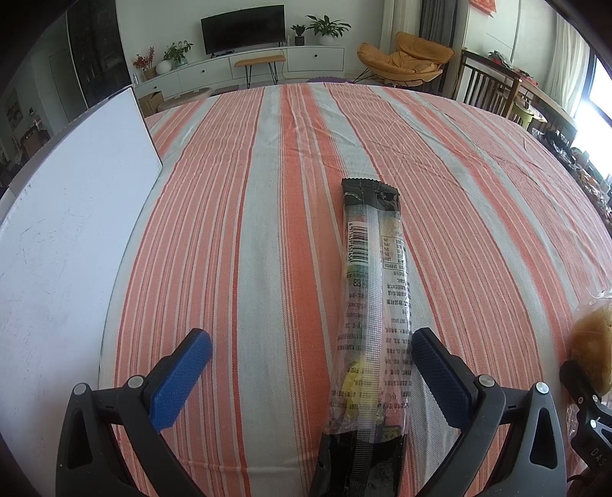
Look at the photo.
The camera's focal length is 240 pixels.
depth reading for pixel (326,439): 7.9 cm.
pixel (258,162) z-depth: 19.1 cm.
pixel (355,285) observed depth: 11.9 cm.
